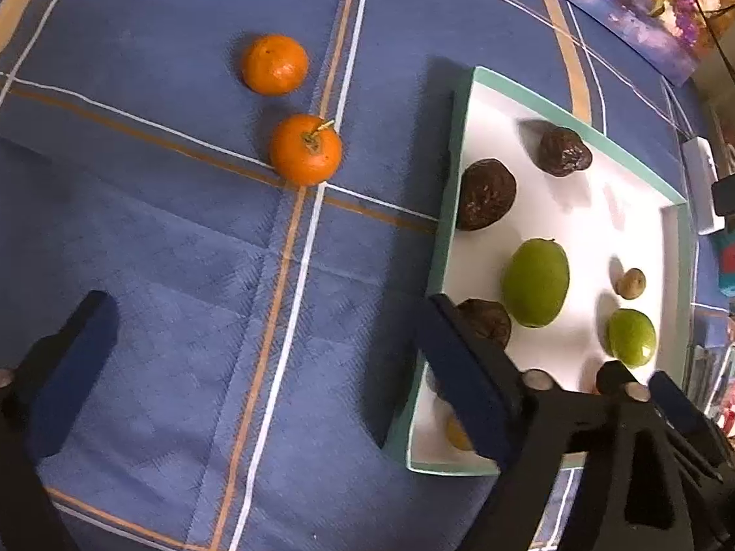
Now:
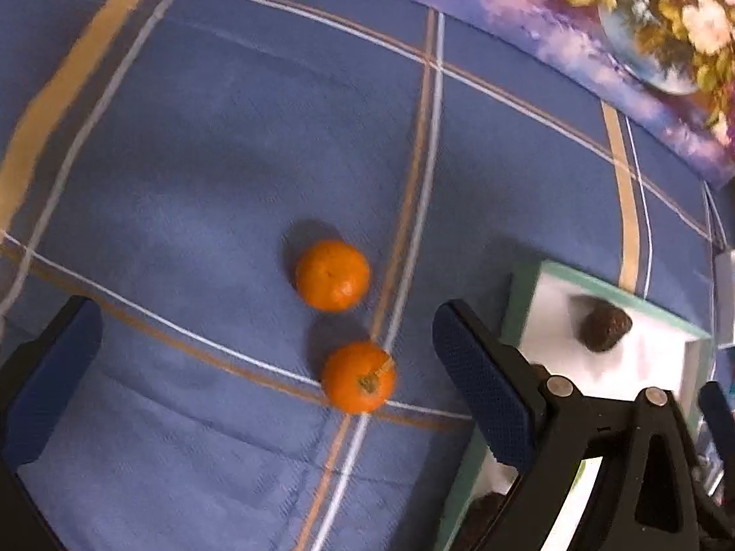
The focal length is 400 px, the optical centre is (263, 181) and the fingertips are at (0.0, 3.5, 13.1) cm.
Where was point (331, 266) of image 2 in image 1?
[271, 45]
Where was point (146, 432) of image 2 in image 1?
[100, 218]
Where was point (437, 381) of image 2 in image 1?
[391, 177]
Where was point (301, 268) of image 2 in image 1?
[246, 60]
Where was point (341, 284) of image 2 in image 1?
[281, 62]
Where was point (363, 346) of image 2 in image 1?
[306, 116]
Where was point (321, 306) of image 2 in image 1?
[265, 89]
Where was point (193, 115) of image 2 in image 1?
out of view
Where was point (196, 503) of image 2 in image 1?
[150, 298]
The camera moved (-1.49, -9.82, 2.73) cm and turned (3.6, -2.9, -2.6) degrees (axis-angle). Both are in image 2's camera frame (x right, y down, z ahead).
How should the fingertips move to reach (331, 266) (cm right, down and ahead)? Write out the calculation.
Match in image 1: (271, 45)
Lens distortion: small
Without the rotation = (271, 45) rotated by (-3.6, 2.9, 2.6) degrees = (296, 73)
Disparity in y = 73 - 266 = -193 px
Pixels from centre = 73 - 181 = -108 px
Depth = (focal length * move down - pixels from centre * move ahead) / disparity = (400 * (-9.82) - (-108) * 2.73) / (-193) = (-3928 - (-294.84)) / (-193) = -3633.16 / (-193) = 18.8 cm
Right of the camera = (x - centre x) * depth / focal length = (331 - 263) * 18.8 / 400 = 3.2 cm
Down from the camera = (y - centre y) * depth / focal length = (266 - 181) * 18.8 / 400 = 4.0 cm
Offset = (right, down, depth) - fingertips = (3.2, 4.0, 18.8) - (0.0, 3.5, 13.1) = (3.2, 0.5, 5.7) cm
Would closing now pinch that exact spot? no
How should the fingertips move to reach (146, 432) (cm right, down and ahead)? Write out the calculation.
Match in image 1: (100, 218)
Lens distortion: too large to triangulate
Estimated depth ≈ 16.7 cm
Right of the camera ≈ -5.9 cm
Down from the camera ≈ 12.7 cm
Offset = (right, down, depth) - fingertips = (-5.9, 12.7, 16.7) - (0.0, 3.5, 13.1) = (-5.9, 9.2, 3.6) cm
Would closing now pinch that exact spot? no
